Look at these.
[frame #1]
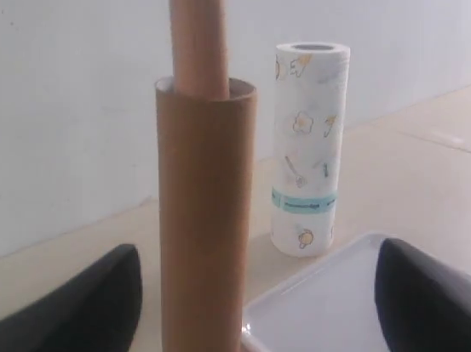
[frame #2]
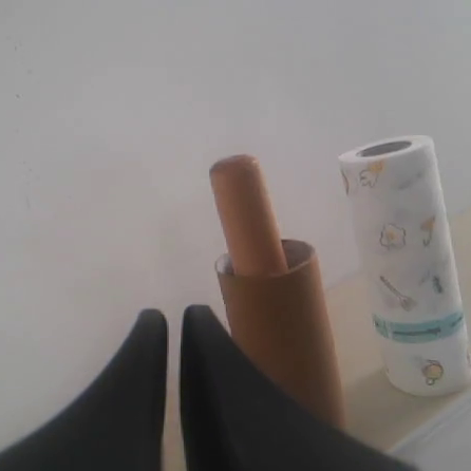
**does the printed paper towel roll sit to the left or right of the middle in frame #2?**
right

